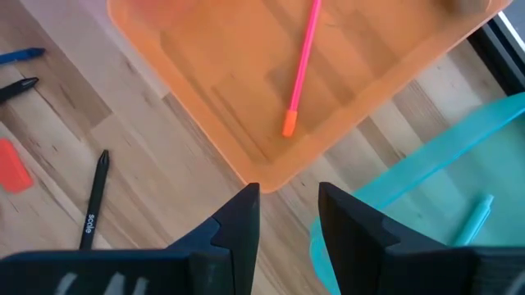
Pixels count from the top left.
Going sideways from the right border of the picture to the teal pen at (480, 213), would the path cross the black pen at (102, 166)'s horizontal position?
Options: yes | no

no

If you tore the picture into two strips with a vertical tear separating the black pen at (102, 166) from the pink pencil at (290, 119), which strip would the pink pencil at (290, 119) be on, the right or left strip?
Options: left | right

right

Tap the teal pen at (480, 213) on its left side, camera view. Does the teal pen at (480, 213) end up farther or closer, relative to the red eraser at (15, 179)?
Options: farther | closer

farther

Should a hand pushing the red eraser at (15, 179) toward the gripper rest on its right side, camera's view?
Options: yes | no

no

A card covers exactly one half of the image, right or left. Which half must it be if the part of the teal bin at (465, 167) is showing?
Options: left | right

left

